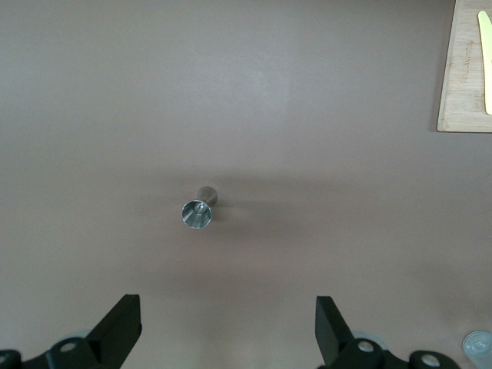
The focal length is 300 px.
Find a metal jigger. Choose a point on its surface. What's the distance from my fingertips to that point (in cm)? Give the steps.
Where the fingertips would meet: pixel (229, 300), depth ≈ 16.4 cm
Metal jigger: pixel (197, 211), depth ≈ 48.5 cm
Ahead = object depth − fingertip depth = 48.5 − 16.4 = 32.1 cm
Right of the fingertips ≈ -7.3 cm
Down from the fingertips ≈ -2.3 cm
Total distance = √(ahead² + right² + down²) = √(32.1² + (-7.3)² + (-2.3)²) = 33.0 cm
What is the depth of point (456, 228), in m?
0.59
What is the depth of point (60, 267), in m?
0.62
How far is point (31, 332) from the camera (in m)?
0.66
